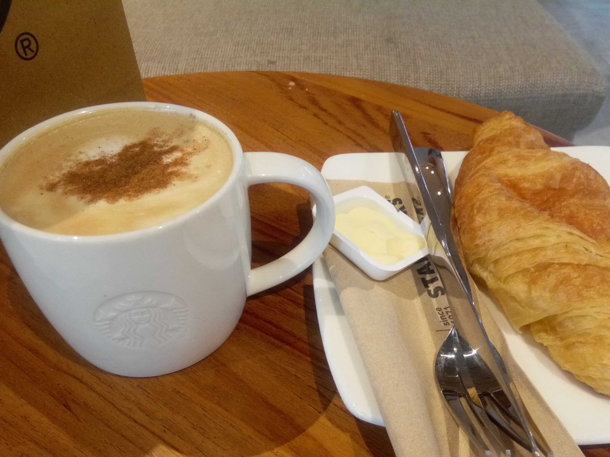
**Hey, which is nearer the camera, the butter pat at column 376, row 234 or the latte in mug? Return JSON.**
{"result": "latte in mug"}

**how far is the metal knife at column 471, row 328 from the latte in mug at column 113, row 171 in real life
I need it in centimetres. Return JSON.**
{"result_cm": 15.5}

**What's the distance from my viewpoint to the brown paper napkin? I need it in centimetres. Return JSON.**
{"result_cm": 24.5}

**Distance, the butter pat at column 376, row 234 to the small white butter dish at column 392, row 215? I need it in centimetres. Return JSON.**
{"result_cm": 1.4}

